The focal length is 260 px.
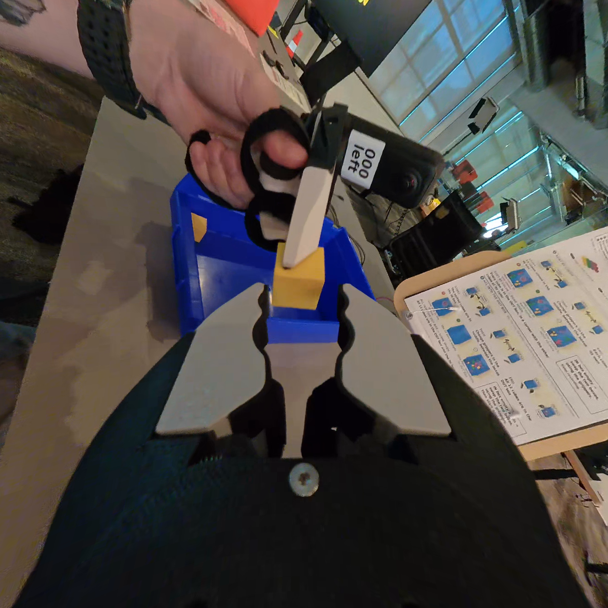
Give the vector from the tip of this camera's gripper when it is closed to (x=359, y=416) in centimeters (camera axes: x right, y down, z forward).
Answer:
(1.5, 3.8, -7.6)

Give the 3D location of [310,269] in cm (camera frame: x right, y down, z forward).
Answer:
(0.3, -1.7, 12.9)

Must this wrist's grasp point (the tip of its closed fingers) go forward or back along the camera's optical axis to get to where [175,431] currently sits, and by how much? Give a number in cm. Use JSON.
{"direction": "back", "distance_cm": 8.3}

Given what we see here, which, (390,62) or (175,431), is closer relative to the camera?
(175,431)

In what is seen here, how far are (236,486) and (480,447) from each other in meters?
0.055

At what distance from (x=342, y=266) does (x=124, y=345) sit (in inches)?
14.10

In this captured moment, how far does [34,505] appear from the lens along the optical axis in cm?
17.1

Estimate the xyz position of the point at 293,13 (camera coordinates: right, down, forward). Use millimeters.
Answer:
(-107, -3020, 2651)

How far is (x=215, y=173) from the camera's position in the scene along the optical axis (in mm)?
180

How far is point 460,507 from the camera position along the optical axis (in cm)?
4.6

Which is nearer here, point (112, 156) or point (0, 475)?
point (0, 475)

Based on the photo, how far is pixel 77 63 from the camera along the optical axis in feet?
0.606

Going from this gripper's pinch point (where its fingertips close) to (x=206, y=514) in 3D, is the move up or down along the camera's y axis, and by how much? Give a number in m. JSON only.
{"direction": "down", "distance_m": 0.045}

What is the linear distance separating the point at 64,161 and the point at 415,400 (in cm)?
152.4

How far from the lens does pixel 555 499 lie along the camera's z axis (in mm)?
3167

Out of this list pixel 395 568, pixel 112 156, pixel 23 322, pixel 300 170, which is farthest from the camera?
pixel 23 322

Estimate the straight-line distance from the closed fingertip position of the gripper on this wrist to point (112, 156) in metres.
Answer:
0.373

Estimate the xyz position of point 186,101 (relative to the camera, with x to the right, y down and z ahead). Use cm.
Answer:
(-8.2, -14.2, 17.8)

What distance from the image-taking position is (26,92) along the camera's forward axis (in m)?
1.065

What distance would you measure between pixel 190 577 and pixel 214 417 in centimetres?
3.0

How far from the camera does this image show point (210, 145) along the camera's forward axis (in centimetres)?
17.4

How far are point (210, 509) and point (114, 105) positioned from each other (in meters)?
0.548

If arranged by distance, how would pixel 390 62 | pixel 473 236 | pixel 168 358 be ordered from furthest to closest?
1. pixel 390 62
2. pixel 473 236
3. pixel 168 358

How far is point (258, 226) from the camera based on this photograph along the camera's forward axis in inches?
7.30

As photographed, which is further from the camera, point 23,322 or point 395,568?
point 23,322

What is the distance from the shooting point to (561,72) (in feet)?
13.466

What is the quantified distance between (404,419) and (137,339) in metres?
0.275
